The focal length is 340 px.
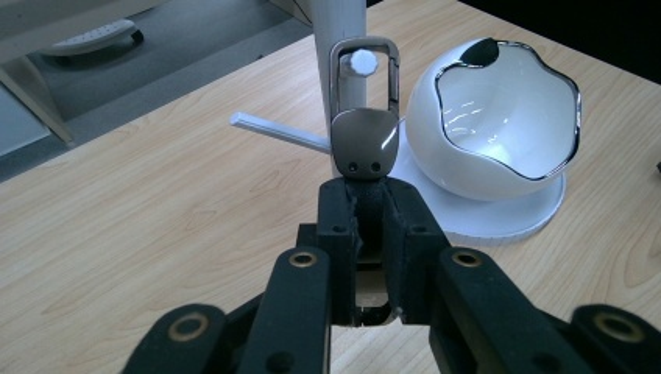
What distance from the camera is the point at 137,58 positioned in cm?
149.2

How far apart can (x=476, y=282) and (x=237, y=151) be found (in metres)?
0.328

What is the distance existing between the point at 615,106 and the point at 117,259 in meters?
0.531

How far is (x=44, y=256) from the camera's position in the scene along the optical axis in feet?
0.991

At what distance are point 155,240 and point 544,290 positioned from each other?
32.9 cm

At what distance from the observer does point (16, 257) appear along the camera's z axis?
0.303 metres

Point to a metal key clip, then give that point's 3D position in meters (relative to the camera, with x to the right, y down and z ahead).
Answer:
(364, 133), at (0.012, -0.018, 0.116)

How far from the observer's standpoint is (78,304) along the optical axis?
27.4cm

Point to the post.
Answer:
(342, 30)

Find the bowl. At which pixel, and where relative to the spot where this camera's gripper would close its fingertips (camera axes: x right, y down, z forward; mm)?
[498, 116], offset (147, -72, 201)

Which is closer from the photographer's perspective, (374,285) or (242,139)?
(374,285)

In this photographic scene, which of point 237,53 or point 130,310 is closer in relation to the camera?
point 130,310

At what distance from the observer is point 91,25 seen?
1066 mm

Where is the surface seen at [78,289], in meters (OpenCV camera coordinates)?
(-0.211, 0.087, 0.282)

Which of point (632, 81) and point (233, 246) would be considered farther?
point (632, 81)

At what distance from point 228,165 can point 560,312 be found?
31.7 cm

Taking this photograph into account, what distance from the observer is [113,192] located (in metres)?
0.340

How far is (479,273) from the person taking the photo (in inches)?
2.65

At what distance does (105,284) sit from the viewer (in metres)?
0.283

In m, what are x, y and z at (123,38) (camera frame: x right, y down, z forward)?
(-0.915, -0.662, 1.494)
